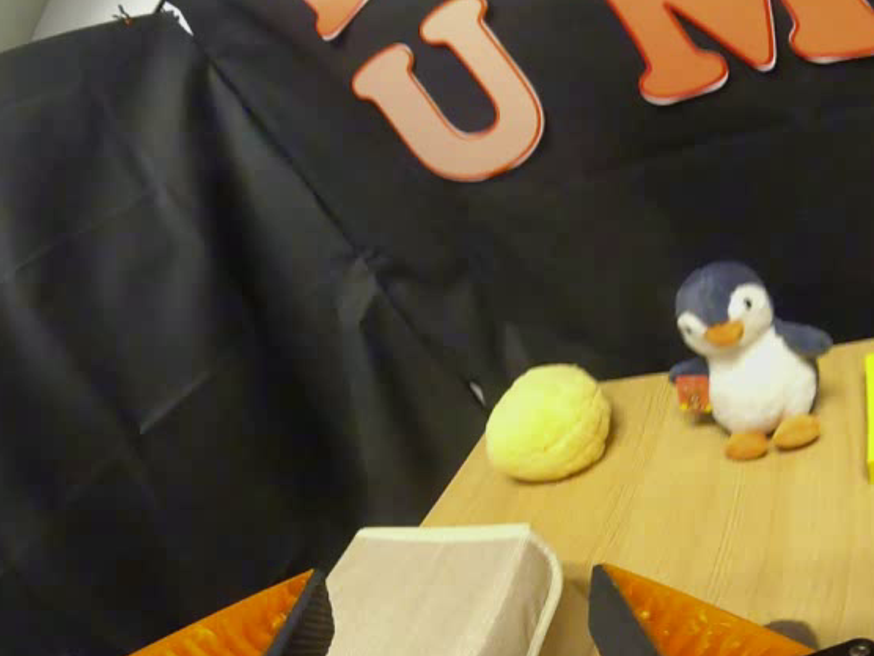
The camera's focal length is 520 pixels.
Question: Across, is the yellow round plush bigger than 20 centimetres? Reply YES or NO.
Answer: NO

